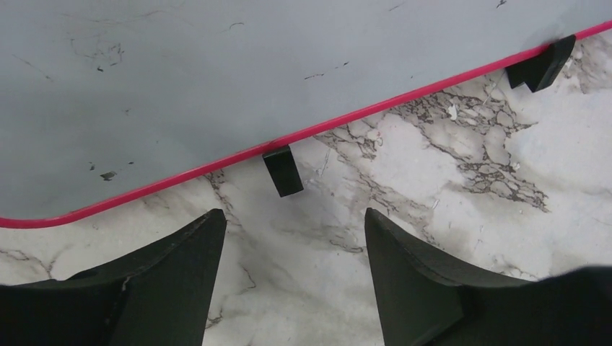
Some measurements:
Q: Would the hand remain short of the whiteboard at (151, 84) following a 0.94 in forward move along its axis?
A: nope
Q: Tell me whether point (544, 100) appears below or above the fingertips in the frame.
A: above
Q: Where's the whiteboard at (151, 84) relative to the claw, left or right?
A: left
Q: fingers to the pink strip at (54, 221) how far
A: roughly 10.7 cm
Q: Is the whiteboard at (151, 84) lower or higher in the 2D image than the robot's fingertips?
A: higher
